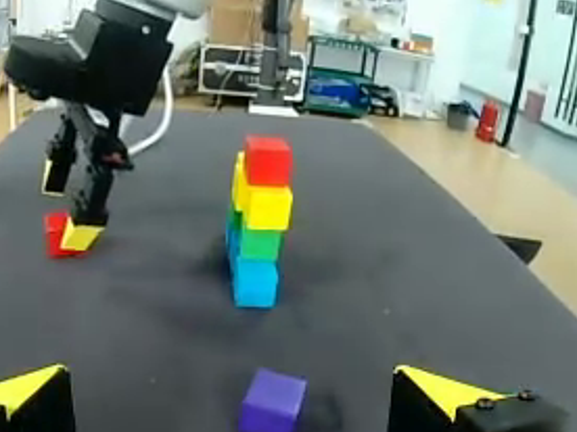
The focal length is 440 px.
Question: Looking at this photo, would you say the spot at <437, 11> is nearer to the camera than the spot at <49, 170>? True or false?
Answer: false

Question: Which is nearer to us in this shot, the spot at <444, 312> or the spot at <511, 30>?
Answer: the spot at <444, 312>

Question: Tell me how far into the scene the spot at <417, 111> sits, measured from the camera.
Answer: 15.9 feet

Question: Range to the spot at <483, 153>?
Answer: 13.0 feet

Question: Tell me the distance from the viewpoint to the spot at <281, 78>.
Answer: 9.4 feet

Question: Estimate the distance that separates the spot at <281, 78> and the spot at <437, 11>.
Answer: 9.3 feet

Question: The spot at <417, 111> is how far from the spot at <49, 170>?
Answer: 16.2 feet

